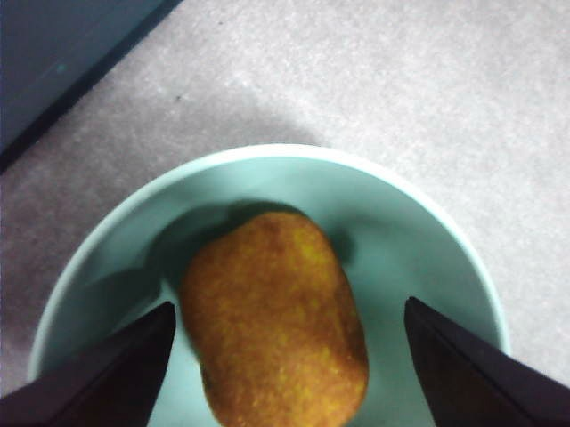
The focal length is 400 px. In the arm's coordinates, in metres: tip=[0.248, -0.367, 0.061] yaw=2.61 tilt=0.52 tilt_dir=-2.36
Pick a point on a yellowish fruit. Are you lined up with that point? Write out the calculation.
Yellowish fruit: pixel (273, 320)
Spot straight below the gripper: (294, 311)
Error right in the image ≈ -0.007 m
Error up in the image ≈ -0.002 m
Image right, in the arm's axes = (cos(yaw), sin(yaw)) = (cos(2.61), sin(2.61)) = (-0.862, 0.507)
Image up, in the arm's axes = (-sin(yaw), cos(yaw)) = (-0.507, -0.862)
Move = error right × image right + error up × image up = -0.007 × (-0.862, 0.507) + (-0.002) × (-0.507, -0.862) = (0.007, -0.002) m
New position = tip + move = (0.248, -0.367) + (0.007, -0.002) = (0.255, -0.369) m
Length of the move = √(0.007² + (-0.002)²) = 0.007 m
Lined up (within 0.02 m)? 0.007 < 0.02, so yes
